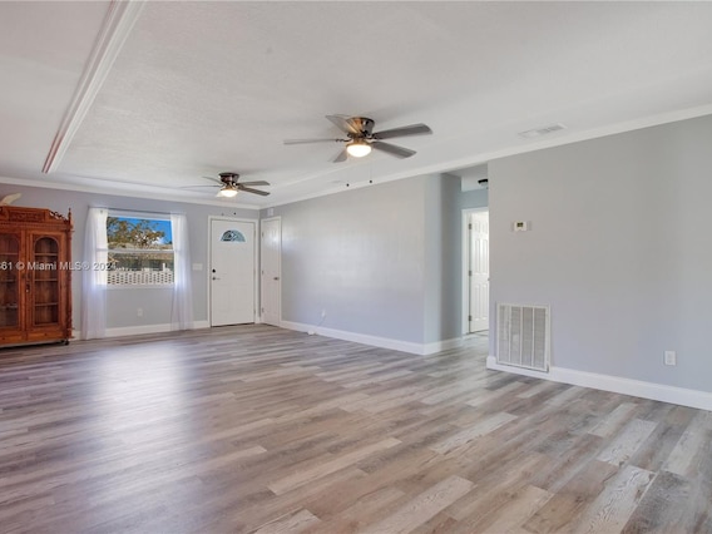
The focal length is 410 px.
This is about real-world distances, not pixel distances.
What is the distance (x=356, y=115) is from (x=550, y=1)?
1.84 meters

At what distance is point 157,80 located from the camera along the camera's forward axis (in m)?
3.01

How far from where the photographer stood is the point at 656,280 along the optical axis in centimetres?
374

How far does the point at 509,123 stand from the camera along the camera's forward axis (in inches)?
155

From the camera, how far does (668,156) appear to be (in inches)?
145

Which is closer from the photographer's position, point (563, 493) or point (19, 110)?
point (563, 493)

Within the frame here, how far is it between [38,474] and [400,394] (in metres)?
2.74

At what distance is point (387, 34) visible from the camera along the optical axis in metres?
2.43

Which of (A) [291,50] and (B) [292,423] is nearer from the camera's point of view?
(A) [291,50]

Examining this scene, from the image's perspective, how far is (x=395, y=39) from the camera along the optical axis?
8.16 feet

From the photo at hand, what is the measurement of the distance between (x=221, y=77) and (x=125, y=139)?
2041mm

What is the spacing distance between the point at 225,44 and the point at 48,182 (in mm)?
5725

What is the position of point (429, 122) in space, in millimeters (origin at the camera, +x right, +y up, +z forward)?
(696, 1372, 3897)

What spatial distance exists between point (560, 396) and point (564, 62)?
9.44 ft

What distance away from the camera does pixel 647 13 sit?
2243mm

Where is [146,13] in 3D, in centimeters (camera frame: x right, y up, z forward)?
(-112, 136, 220)

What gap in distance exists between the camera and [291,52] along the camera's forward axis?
261 centimetres

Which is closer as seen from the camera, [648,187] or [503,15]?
[503,15]

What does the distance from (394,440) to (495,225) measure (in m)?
3.02

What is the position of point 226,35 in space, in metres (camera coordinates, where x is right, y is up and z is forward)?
(-0.77, 1.37, 2.44)

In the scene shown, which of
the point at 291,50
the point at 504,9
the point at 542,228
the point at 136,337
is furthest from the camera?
the point at 136,337

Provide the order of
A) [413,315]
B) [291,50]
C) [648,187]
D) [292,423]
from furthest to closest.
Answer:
[413,315]
[648,187]
[292,423]
[291,50]

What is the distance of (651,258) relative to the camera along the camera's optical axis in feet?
12.4
